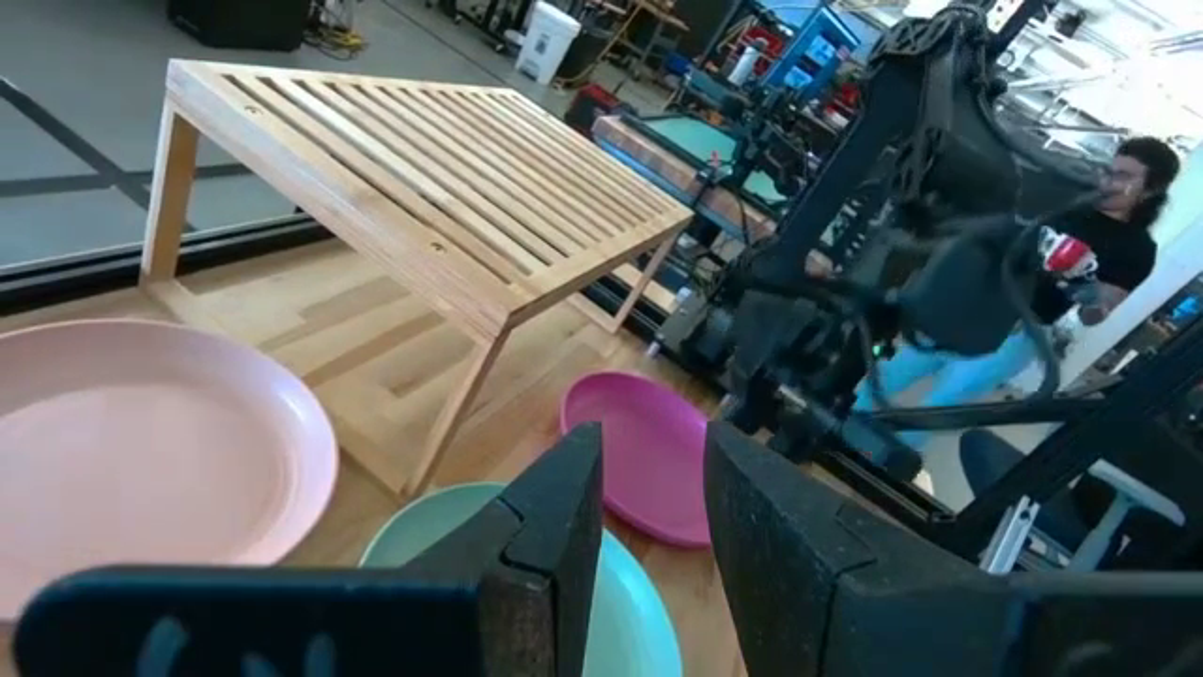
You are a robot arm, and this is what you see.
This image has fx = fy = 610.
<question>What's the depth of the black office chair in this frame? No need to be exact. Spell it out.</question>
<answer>one hundred seventy-five centimetres</answer>
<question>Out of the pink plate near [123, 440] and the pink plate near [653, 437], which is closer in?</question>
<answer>the pink plate near [123, 440]</answer>
